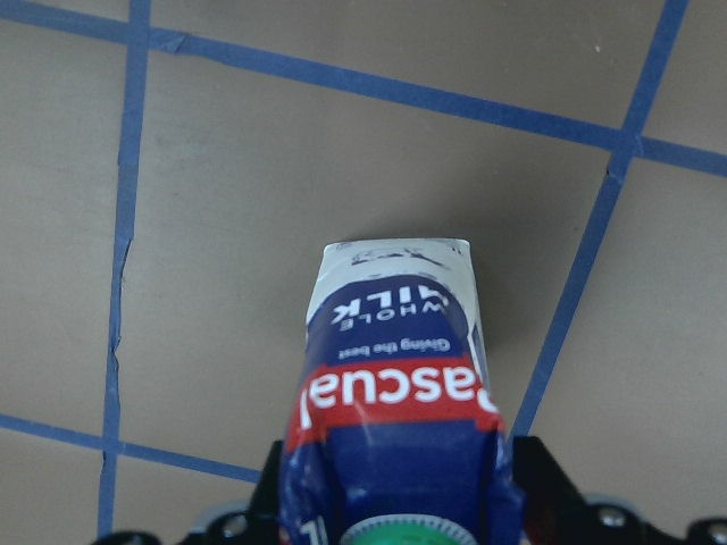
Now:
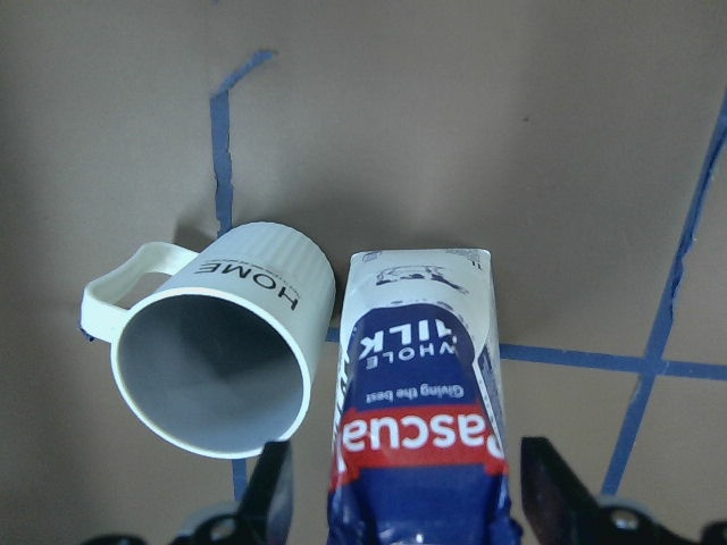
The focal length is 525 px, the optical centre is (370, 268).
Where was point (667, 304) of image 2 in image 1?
[109, 392]
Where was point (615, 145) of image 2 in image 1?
[33, 247]
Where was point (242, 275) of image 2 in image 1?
out of view
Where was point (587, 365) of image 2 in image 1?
[54, 437]
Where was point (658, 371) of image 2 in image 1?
[116, 451]
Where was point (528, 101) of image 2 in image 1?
out of view
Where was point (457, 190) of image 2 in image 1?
out of view
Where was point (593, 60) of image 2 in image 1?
out of view
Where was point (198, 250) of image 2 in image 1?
out of view
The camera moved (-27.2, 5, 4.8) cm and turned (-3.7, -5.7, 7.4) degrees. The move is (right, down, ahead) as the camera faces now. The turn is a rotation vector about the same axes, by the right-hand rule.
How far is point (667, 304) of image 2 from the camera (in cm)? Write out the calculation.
Same point in image 1: (109, 392)
Lens distortion: small
With the camera's turn undone = (109, 392) rotated by (3.7, 5.7, -7.4) degrees = (189, 380)
Disparity in x = 189 − 667 = -478 px
Pixels from centre = 189 − 370 = -181 px
Depth = (focal length × move right − pixels from centre × move ahead) ÷ disparity = (525 × (-27.2) − (-181) × 4.8) ÷ (-478) = (-14280 − (-868.8)) ÷ (-478) = -13411.2 ÷ (-478) = 28.1 cm
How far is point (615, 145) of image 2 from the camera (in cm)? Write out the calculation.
Same point in image 1: (33, 247)
Lens distortion: small
With the camera's turn undone = (33, 247) rotated by (3.7, 5.7, -7.4) degrees = (100, 253)
Disparity in x = 100 − 615 = -515 px
Pixels from centre = 100 − 370 = -270 px
Depth = (focal length × move right − pixels from centre × move ahead) ÷ disparity = (525 × (-27.2) − (-270) × 4.8) ÷ (-515) = (-14280 − (-1296)) ÷ (-515) = -12984 ÷ (-515) = 25.2 cm
